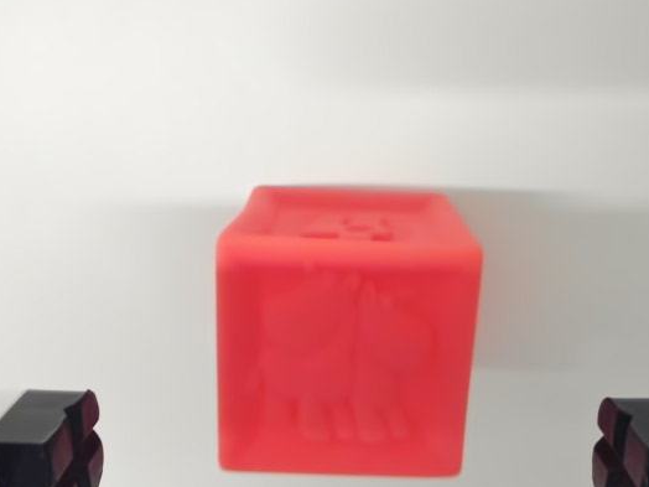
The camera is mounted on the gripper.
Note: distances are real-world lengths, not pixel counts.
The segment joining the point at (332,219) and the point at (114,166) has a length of 6.3 centimetres.
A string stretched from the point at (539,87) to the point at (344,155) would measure 5.3 centimetres.
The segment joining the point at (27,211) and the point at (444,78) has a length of 11.8 centimetres.
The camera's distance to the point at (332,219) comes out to 15.2 centimetres.
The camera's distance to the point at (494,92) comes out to 16.1 centimetres.
